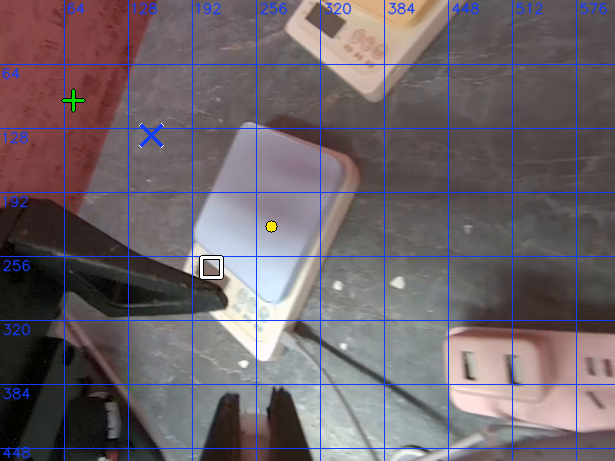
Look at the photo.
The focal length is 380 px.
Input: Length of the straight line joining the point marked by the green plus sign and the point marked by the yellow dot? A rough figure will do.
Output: About 458 millimeters.
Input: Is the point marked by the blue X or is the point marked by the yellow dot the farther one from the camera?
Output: That would be the point marked by the blue X.
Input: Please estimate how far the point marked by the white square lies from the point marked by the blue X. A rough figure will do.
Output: Estimated: 241 millimeters.
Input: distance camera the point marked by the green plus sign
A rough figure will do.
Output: Its depth is about 557 millimeters.
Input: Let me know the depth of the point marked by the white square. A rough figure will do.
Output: Depth: 375 millimeters.
